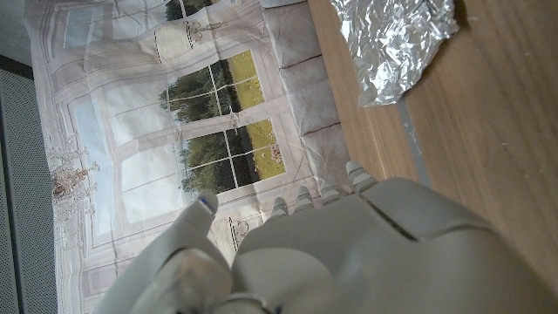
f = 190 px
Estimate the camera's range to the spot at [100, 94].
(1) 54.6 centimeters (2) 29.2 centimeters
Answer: (1) 54.6 centimeters
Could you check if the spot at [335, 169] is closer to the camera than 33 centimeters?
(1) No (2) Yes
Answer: (1) No
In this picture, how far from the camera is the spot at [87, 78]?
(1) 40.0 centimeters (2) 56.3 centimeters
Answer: (2) 56.3 centimeters
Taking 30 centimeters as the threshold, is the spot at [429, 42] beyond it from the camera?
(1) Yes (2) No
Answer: (2) No
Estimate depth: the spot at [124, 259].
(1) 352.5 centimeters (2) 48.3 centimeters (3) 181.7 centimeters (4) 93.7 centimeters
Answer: (2) 48.3 centimeters
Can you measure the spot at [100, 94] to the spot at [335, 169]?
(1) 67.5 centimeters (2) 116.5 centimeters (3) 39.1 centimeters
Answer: (1) 67.5 centimeters
